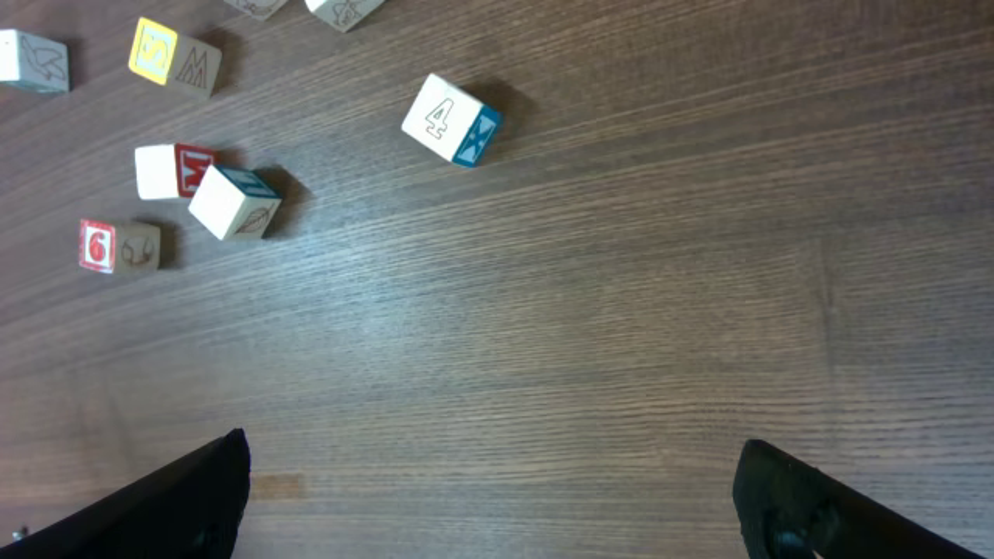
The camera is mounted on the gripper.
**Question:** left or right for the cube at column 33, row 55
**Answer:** Left.

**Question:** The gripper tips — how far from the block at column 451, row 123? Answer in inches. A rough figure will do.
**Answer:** 7 in.

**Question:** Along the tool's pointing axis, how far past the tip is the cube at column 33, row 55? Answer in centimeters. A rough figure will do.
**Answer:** 27 cm.

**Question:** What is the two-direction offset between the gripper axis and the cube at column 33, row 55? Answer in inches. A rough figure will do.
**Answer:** 12 in to the left; 3 in up.

